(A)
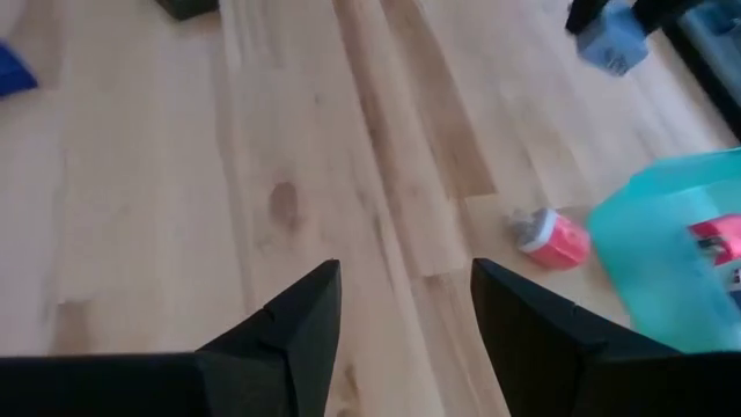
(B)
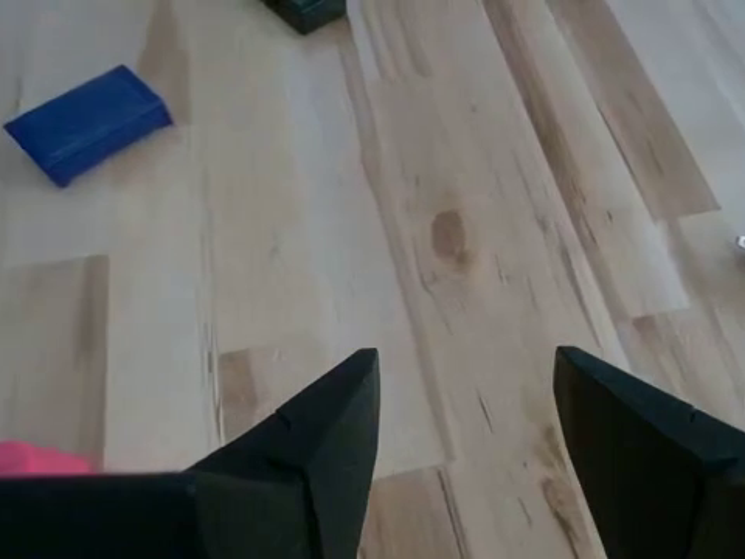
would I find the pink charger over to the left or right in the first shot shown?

right

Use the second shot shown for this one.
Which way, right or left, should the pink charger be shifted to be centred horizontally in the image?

right

